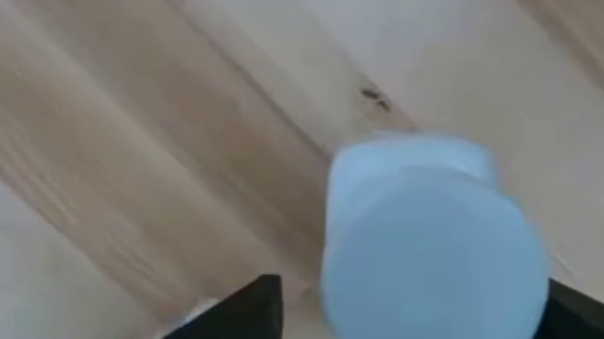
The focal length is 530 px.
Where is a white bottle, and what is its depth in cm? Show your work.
Pixel: (435, 262)
Edge pixels: (325, 255), (547, 272)
Apparent size = √((547 - 325)² + (272 - 255)²) = 223 px
Real size ≈ 3.8 cm
Depth = focal length × real size / apparent size = 530 × 3.8 / 223 = 9.0 cm
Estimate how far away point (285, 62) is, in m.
0.162
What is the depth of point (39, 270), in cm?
17.0
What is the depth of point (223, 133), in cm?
16.5
